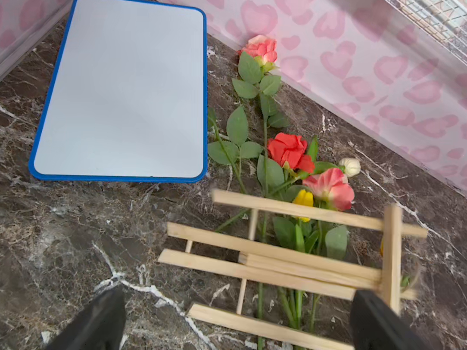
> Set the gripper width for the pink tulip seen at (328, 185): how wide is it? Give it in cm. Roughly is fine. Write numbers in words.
Seven centimetres
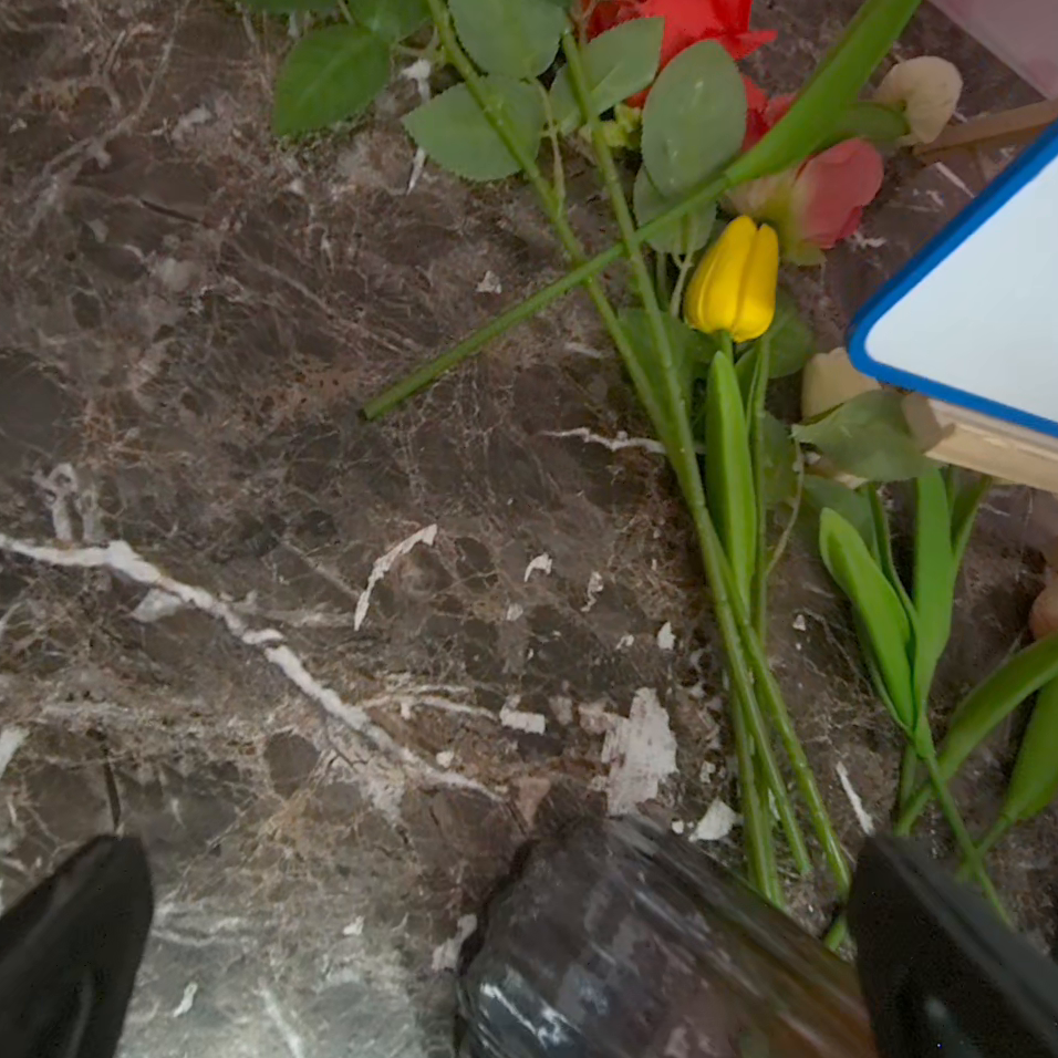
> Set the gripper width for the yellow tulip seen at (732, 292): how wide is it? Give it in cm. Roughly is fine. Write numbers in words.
Three centimetres
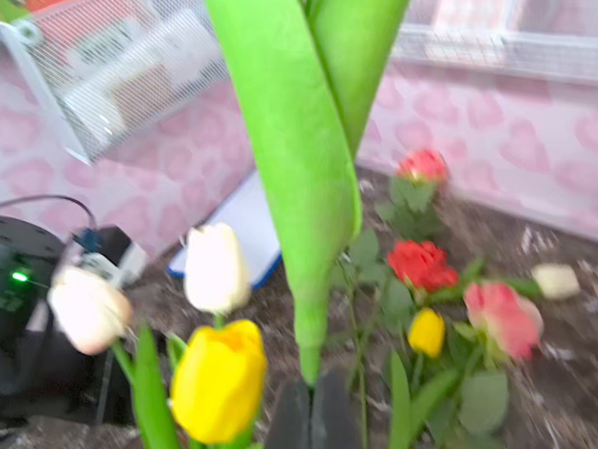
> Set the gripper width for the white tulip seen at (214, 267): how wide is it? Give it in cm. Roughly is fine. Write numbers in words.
Three centimetres
